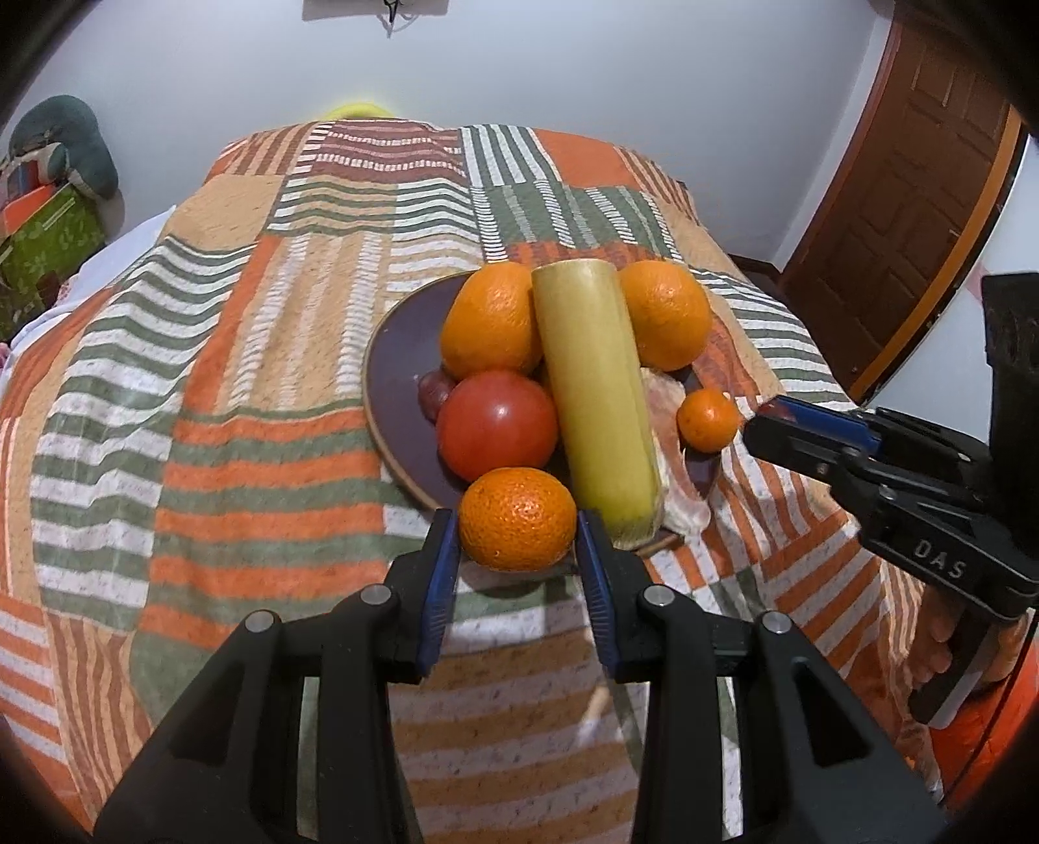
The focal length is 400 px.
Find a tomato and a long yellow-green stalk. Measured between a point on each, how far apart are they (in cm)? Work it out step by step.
Tomato: pixel (497, 426), depth ≈ 14.1 cm
Long yellow-green stalk: pixel (595, 403), depth ≈ 13.9 cm
Gap in the image plane ≈ 3.5 cm
Depth gap = 14.1 − 13.9 = 0.2 cm
Total distance = √(gap in the image plane² + depth gap²) = √(3.5² + 0.2²) = 3.5 cm
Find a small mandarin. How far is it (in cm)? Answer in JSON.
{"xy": [708, 419], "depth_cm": 18.5}
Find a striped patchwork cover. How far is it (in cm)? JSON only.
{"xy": [260, 364], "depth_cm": 17.9}
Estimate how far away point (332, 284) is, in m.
0.238
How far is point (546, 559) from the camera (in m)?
0.110
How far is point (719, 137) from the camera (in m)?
1.154
